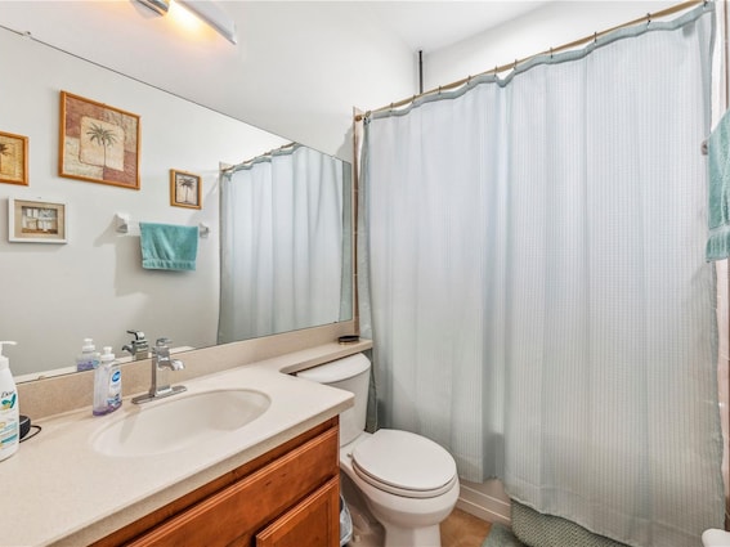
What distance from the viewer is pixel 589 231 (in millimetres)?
1349

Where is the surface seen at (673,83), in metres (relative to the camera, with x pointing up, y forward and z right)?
(0.66, 1.21, 1.07)

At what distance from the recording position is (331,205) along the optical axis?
1824mm

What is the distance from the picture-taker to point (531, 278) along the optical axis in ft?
4.79

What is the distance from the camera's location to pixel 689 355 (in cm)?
118

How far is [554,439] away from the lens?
141 centimetres

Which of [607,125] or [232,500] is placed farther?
[607,125]

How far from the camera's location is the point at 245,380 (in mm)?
1195

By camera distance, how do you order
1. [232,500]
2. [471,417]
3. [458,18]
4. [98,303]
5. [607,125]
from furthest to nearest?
1. [458,18]
2. [471,417]
3. [607,125]
4. [98,303]
5. [232,500]

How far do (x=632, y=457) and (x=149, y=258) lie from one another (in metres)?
1.85

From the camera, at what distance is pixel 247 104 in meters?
1.43

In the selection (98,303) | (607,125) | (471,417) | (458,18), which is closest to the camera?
(98,303)

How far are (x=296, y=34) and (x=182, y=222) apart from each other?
3.51ft

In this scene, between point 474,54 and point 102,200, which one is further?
point 474,54

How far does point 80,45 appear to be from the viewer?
3.26 feet

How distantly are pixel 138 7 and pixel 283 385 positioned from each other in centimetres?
132

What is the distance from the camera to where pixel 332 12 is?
1.77m

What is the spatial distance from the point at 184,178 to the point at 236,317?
554mm

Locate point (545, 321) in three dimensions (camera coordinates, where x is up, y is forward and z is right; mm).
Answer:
(-196, 1423, 739)

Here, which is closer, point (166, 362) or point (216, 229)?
point (166, 362)

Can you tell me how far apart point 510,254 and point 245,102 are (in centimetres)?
130

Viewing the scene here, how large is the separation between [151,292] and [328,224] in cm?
91

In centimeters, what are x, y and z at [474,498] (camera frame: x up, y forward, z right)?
(-108, 166, 52)
